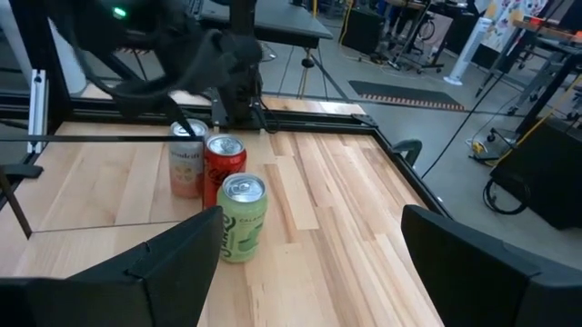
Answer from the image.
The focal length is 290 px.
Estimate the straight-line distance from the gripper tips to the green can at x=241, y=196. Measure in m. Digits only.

0.259

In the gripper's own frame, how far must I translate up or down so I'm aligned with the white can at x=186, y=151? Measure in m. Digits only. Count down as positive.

0.077

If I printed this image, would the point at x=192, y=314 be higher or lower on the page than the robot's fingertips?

lower

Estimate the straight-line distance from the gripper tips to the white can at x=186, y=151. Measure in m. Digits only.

0.368

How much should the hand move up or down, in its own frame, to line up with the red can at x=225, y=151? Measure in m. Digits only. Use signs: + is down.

0.074

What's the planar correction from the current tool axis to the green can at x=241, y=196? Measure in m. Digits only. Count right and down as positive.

(-0.069, 0.105)

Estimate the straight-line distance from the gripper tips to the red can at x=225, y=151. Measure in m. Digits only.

0.334

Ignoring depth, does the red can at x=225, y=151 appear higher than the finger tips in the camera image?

yes

